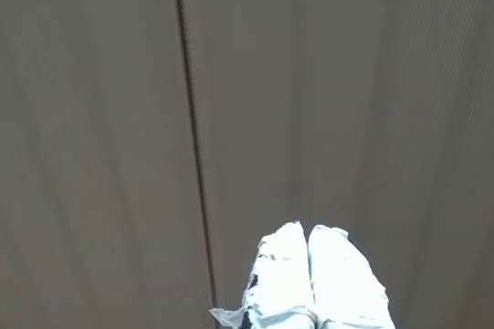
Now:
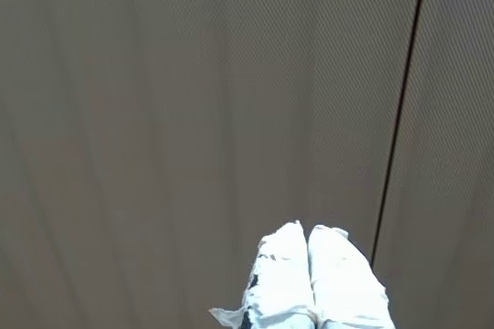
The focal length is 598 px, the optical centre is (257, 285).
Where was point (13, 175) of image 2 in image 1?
out of view
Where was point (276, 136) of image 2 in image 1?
[81, 137]
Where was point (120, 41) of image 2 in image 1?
out of view
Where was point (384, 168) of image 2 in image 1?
[194, 167]
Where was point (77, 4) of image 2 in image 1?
out of view
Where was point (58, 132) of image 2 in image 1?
out of view
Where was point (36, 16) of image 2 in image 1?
out of view
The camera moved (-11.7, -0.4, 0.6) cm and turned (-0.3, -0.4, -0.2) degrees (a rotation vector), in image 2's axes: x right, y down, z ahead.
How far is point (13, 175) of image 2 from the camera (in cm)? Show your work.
Same point in image 1: out of view, so can't triangulate
Estimated depth ≈ 40.3 cm
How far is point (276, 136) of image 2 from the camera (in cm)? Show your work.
Same point in image 1: (81, 137)
Lens distortion: small
Corrected for the turn = (81, 137) rotated by (0.3, 0.4, 0.2) degrees = (86, 133)
Disparity in x = 86 - 276 = -190 px
Pixels from centre = 86 - 257 = -171 px
Depth = (focal length * move right - pixels from centre * move ahead) / disparity = (598 * (-11.7) - (-171) * 0.6) / (-190) = (-6996.6 - (-102.6)) / (-190) = -6894 / (-190) = 36.3 cm
